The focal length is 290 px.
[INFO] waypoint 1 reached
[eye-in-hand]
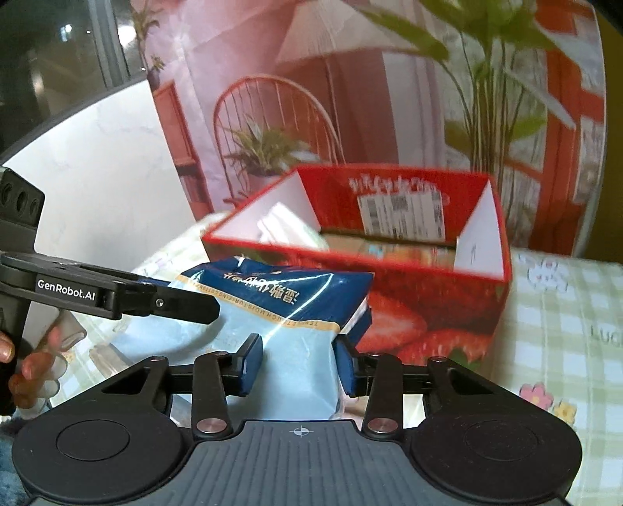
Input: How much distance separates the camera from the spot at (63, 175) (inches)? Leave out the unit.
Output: 33.7
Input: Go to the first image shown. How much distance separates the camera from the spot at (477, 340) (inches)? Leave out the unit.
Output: 8.2
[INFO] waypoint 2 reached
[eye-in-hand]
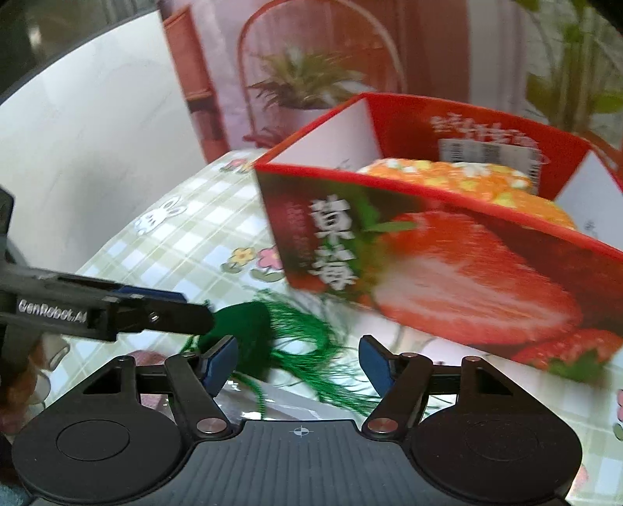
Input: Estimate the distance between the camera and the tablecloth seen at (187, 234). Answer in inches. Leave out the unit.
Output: 15.1
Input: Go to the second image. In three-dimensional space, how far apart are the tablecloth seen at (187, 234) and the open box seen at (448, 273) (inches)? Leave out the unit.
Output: 13.2
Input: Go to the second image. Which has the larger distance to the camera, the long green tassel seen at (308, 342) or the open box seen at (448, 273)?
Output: long green tassel
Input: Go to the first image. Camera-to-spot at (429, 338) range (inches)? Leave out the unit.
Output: 9.2
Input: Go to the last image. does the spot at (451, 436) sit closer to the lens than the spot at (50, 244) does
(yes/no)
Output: yes
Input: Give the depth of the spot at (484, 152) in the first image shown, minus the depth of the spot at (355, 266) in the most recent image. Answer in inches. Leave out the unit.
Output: 7.6
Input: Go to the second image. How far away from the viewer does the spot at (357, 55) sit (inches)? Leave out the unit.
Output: 15.6
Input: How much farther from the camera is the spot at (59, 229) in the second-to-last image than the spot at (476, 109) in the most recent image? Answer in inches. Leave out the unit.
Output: 26.2
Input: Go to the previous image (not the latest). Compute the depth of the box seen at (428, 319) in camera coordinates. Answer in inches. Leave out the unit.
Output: 8.7
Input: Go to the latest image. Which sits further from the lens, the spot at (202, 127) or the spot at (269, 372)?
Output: spot at (202, 127)
